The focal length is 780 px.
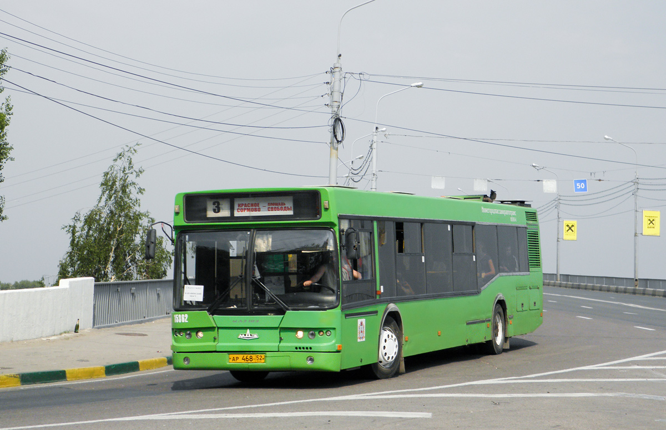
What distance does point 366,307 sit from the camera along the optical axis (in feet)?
37.6

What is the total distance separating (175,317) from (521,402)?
4.88 m

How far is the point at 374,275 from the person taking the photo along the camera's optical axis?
11.8 m

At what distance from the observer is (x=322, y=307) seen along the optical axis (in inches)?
415

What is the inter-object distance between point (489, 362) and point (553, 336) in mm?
6871

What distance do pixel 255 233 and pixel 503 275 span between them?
7.66 m

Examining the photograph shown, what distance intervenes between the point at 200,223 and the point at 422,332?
14.5 feet

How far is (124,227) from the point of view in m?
33.1

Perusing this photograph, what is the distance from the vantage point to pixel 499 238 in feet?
54.9

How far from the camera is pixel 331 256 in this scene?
35.0 ft

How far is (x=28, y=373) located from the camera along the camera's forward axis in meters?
12.4

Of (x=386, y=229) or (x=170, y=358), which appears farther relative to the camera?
(x=170, y=358)

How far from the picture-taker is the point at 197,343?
10922mm

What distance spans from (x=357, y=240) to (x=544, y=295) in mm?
39224

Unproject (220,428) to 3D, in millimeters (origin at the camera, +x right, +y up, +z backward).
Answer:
(-1105, -2098, -7652)

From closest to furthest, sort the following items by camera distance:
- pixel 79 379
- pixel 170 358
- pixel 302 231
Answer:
pixel 302 231 → pixel 79 379 → pixel 170 358

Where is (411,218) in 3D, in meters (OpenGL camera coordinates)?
(1.33, -0.05, -13.16)

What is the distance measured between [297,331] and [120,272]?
2366 cm

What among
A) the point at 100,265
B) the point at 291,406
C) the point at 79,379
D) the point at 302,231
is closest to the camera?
the point at 291,406

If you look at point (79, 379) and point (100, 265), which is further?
point (100, 265)

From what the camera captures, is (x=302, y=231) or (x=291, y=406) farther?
(x=302, y=231)

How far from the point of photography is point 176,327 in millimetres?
11055

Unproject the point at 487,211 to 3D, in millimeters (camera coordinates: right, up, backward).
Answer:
(3218, 64, -16266)
